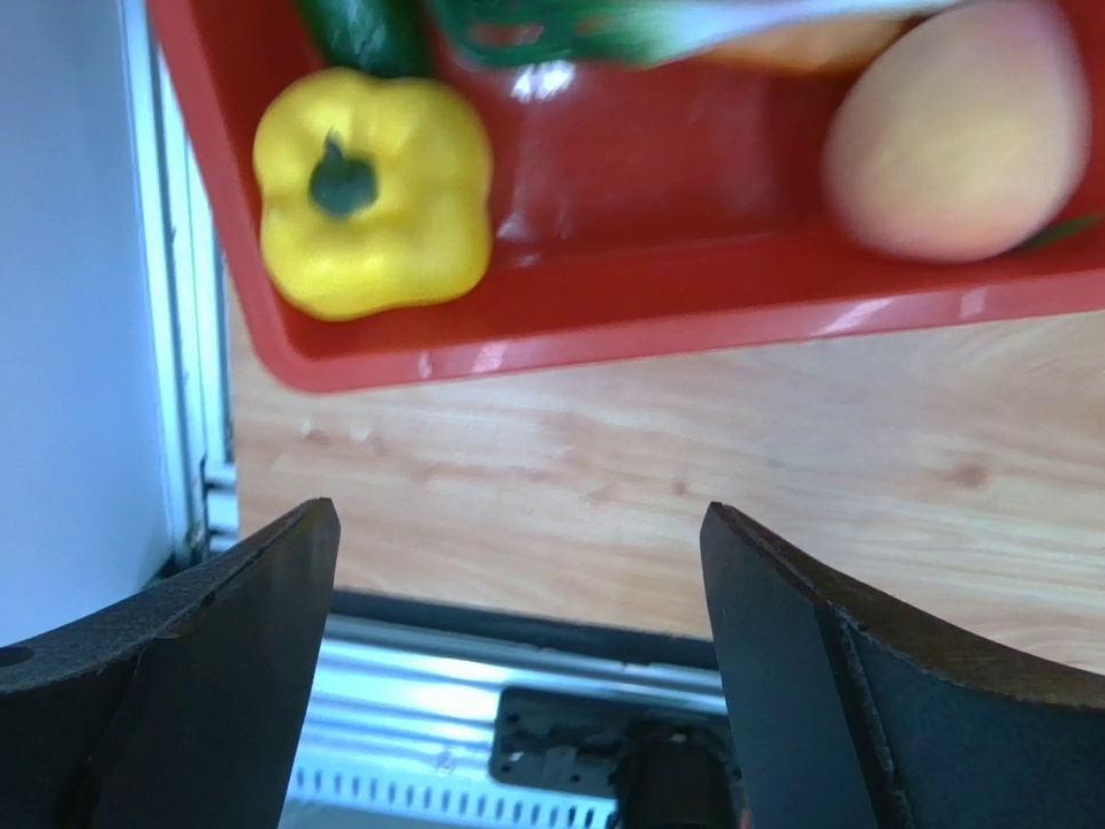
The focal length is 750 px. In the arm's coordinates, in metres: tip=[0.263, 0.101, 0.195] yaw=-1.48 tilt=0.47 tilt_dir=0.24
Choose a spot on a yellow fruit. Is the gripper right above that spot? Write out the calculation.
Yellow fruit: pixel (960, 130)
Where the gripper would land: (548, 350)
Gap right in the image ≈ 0.118 m
Gap up in the image ≈ 0.071 m
Image right, in the arm's axes = (cos(yaw), sin(yaw)) = (cos(-1.48), sin(-1.48)) = (0.091, -0.996)
Image up, in the arm's axes = (-sin(yaw), cos(yaw)) = (0.996, 0.091)
Move = gap right × image right + gap up × image up = 0.118 × (0.091, -0.996) + 0.071 × (0.996, 0.091) = (0.081, -0.111) m
New position = tip + move = (0.263, 0.101) + (0.081, -0.111) = (0.344, -0.010) m
Length of the move = √(0.081² + (-0.111)²) = 0.137 m
Lined up (within 0.02 m)? 0.137 ≥ 0.02, so no
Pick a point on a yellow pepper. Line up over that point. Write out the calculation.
Yellow pepper: pixel (372, 153)
Where the gripper would land: (548, 350)
Gap right in the image ≈ -0.055 m
Gap up in the image ≈ 0.061 m
Image right, in the arm's axes = (cos(yaw), sin(yaw)) = (cos(-1.48), sin(-1.48)) = (0.091, -0.996)
Image up, in the arm's axes = (-sin(yaw), cos(yaw)) = (0.996, 0.091)
Move = gap right × image right + gap up × image up = -0.055 × (0.091, -0.996) + 0.061 × (0.996, 0.091) = (0.056, 0.060) m
New position = tip + move = (0.263, 0.101) + (0.056, 0.060) = (0.319, 0.161) m
Length of the move = √(0.056² + 0.060²) = 0.082 m
Already lined up (within 0.02 m)? 0.082 ≥ 0.02, so no
